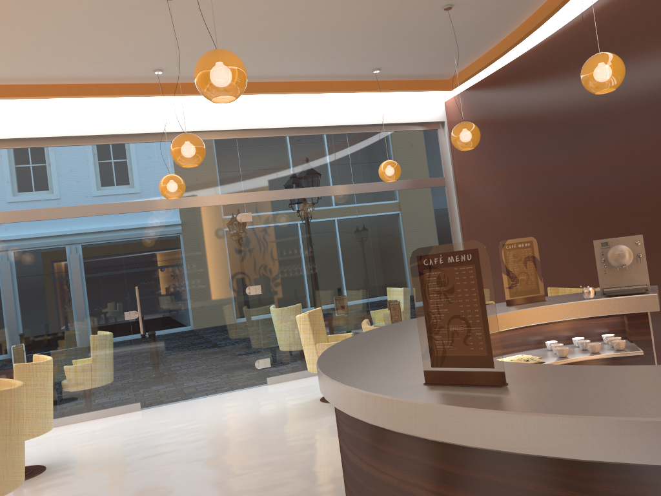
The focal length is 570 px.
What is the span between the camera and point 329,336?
683 centimetres

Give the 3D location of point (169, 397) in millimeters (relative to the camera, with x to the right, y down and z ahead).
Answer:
(-2061, 1913, 7327)

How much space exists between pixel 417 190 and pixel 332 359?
21.7 ft

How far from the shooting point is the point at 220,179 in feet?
25.4

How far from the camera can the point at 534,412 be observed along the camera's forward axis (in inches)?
51.8

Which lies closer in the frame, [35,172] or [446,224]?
[35,172]

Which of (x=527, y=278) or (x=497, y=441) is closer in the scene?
(x=497, y=441)

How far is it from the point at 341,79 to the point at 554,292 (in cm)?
409

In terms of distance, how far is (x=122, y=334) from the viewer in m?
7.19

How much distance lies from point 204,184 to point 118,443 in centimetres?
344

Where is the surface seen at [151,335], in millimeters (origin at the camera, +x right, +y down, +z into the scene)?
(-2287, 1117, 7308)

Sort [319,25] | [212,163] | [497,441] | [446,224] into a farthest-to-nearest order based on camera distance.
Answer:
[446,224] → [212,163] → [319,25] → [497,441]

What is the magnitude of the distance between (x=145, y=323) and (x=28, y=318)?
1.35 m

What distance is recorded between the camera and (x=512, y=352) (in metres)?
3.50

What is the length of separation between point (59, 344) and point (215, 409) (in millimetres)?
2095

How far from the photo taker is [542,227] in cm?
713

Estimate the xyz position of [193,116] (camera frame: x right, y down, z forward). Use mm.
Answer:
(-1821, -1744, 7601)

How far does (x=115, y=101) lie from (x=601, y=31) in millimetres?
5614

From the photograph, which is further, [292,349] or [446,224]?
[446,224]

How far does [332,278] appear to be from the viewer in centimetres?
819

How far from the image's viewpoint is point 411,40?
6.73 metres

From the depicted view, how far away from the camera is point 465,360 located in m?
1.67

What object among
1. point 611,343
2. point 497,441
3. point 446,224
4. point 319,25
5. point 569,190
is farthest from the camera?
point 446,224
